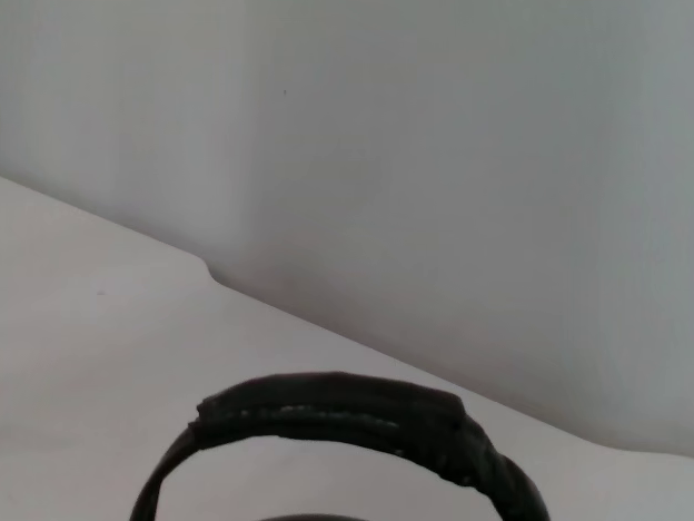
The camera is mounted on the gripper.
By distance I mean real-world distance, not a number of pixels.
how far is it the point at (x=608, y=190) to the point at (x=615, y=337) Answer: 0.089 m
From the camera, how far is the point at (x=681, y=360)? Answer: 0.383 m
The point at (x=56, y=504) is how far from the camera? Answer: 0.311 m
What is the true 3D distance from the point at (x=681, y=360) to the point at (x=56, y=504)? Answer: 0.334 m
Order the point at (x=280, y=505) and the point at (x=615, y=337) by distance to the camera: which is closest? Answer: the point at (x=280, y=505)
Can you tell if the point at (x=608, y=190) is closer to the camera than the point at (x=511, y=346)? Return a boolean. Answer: true
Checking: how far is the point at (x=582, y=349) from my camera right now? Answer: 0.414 m
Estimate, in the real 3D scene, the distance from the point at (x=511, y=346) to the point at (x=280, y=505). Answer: 0.192 m
